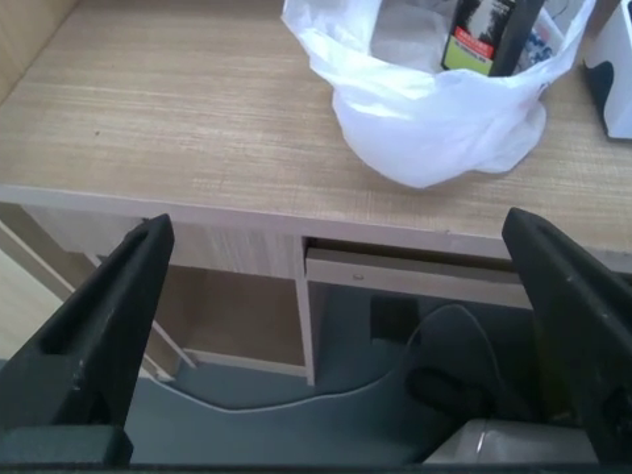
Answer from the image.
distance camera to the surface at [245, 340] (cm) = 82
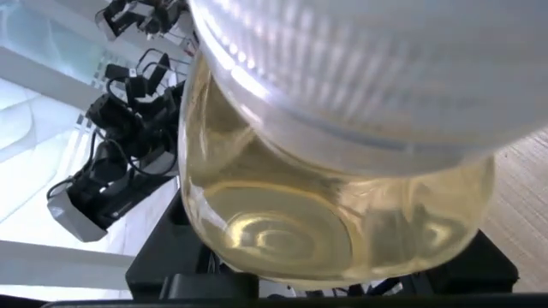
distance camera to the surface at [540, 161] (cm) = 27
